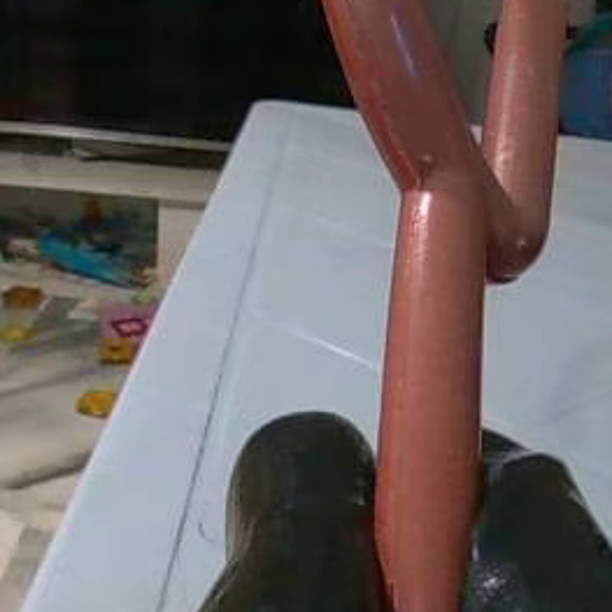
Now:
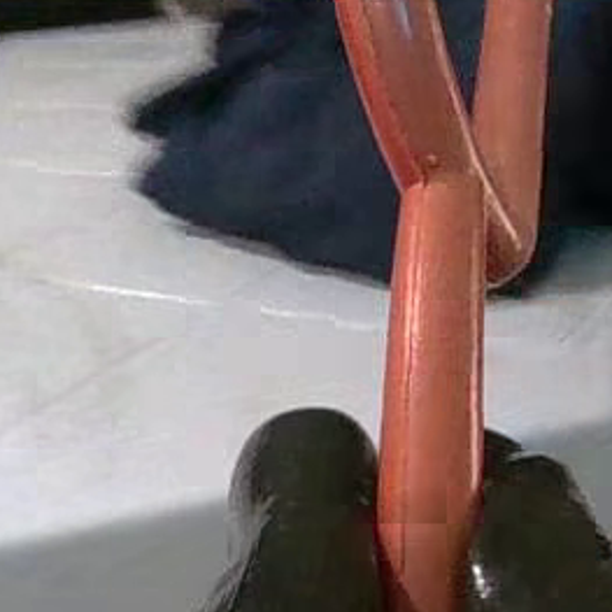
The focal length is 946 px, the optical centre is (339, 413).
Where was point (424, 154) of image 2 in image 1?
moved
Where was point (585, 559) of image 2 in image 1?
on the gripper
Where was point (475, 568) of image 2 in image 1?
on the gripper
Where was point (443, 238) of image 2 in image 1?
moved
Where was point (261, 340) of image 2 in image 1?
out of view
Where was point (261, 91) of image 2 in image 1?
out of view
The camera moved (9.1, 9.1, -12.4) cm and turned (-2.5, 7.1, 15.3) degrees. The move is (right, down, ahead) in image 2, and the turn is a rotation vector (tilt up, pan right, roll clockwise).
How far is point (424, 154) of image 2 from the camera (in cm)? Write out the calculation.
Match in image 1: it moved, so can't triangulate
Depth ≈ 9.1 cm
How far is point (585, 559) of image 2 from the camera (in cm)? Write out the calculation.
Match in image 1: it moves with the camera, so can't triangulate
Depth ≈ 6.8 cm
